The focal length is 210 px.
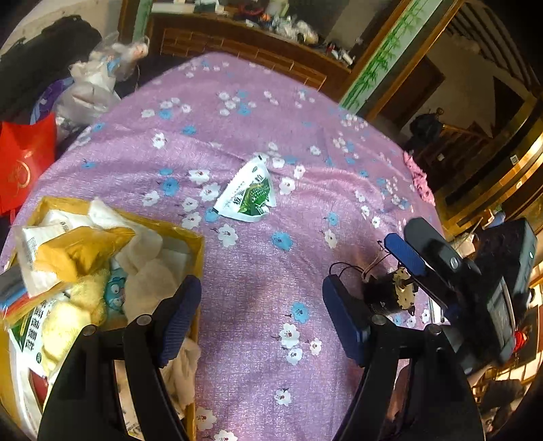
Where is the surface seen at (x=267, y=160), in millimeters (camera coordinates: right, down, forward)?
(8, -84, 273)

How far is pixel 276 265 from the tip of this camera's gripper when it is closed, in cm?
9.7

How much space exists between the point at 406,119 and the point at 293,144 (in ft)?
14.115

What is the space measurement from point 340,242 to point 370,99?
4.200 feet

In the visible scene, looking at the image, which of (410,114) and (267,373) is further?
(410,114)

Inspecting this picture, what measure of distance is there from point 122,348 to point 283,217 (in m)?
0.227

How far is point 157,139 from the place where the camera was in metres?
0.230

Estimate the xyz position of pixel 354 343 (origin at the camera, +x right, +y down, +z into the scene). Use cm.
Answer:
(3.8, 4.8, 6.8)

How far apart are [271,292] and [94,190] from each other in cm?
22.3

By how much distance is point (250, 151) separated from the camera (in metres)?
0.300

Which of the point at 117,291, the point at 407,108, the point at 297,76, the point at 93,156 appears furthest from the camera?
the point at 407,108

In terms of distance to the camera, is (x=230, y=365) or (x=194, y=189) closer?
(x=230, y=365)

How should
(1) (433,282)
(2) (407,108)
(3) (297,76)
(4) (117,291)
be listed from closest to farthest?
1. (4) (117,291)
2. (1) (433,282)
3. (3) (297,76)
4. (2) (407,108)

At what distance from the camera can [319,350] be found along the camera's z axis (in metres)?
0.191

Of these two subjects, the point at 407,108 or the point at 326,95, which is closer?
the point at 326,95

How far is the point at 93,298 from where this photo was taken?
0.339 ft

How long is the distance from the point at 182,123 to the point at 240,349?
306 millimetres

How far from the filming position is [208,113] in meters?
0.311

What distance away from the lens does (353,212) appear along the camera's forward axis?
29.8 cm

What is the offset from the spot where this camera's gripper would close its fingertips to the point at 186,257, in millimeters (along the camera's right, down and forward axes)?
(-69, -2, 54)

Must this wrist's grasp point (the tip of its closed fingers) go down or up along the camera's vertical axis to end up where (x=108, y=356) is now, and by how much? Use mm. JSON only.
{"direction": "down", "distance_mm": 19}

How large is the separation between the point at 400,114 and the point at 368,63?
3.219m

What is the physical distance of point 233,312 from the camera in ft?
0.603

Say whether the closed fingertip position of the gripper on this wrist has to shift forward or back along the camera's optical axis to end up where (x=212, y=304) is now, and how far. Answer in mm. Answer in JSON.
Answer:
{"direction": "forward", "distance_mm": 50}

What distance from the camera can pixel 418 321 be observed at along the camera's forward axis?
263mm

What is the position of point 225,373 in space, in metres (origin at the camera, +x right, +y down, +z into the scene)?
(-0.032, 0.134, 0.150)

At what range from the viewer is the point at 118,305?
0.414 ft
